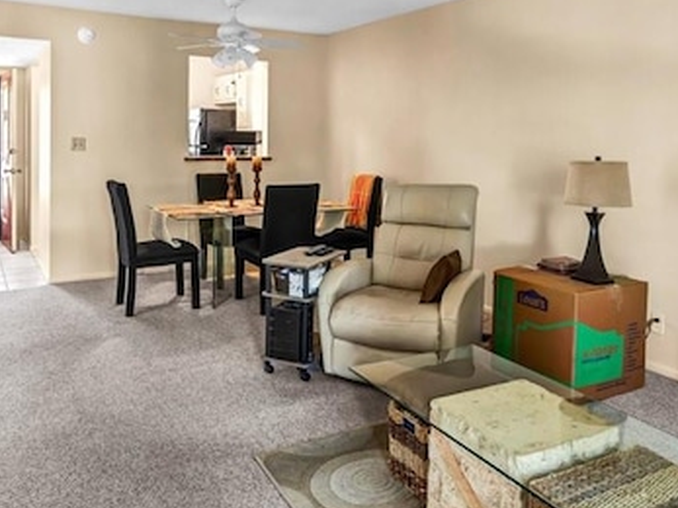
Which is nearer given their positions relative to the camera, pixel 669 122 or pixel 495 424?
pixel 495 424

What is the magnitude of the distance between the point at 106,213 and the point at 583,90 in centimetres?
427

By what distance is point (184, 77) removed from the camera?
6773 millimetres

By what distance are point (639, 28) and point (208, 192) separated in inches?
144

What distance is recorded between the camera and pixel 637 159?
4045mm

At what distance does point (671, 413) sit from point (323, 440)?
68.7 inches

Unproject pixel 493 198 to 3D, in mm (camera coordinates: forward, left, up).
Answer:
(5192, -1149, 405)

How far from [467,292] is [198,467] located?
5.24ft

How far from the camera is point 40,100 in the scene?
6.61 m

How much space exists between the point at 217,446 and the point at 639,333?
7.61ft

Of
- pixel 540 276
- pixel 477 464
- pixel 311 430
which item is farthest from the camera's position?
pixel 540 276

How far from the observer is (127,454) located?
285 cm

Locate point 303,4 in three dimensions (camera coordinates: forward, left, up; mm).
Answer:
(5870, 281, 2012)

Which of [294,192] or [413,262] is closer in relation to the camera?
[413,262]

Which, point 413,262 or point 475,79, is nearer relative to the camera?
point 413,262

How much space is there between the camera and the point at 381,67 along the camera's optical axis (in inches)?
255

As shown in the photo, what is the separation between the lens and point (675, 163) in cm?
384

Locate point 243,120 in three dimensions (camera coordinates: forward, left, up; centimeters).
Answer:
(798, 107, 148)

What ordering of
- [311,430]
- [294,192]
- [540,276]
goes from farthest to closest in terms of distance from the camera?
1. [294,192]
2. [540,276]
3. [311,430]

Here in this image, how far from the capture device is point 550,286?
142 inches

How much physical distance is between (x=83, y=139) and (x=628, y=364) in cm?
491

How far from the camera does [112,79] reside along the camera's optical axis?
6416 millimetres

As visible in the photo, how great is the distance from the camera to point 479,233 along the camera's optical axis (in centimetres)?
534
